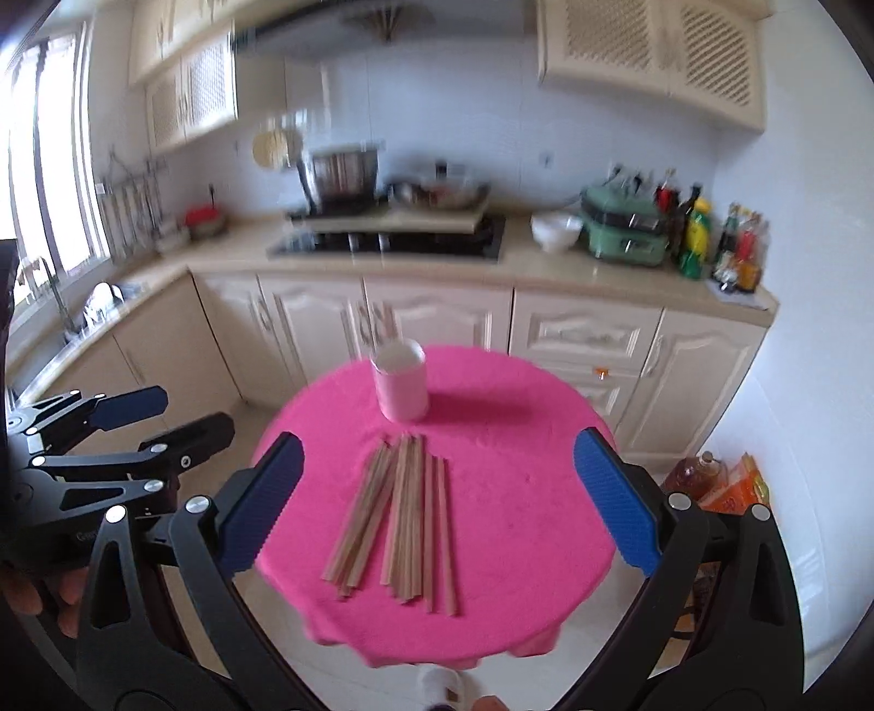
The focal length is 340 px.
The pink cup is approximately 79 millimeters in width.
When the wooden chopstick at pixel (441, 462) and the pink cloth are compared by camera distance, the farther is the wooden chopstick.
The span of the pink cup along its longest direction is 133 millimeters.
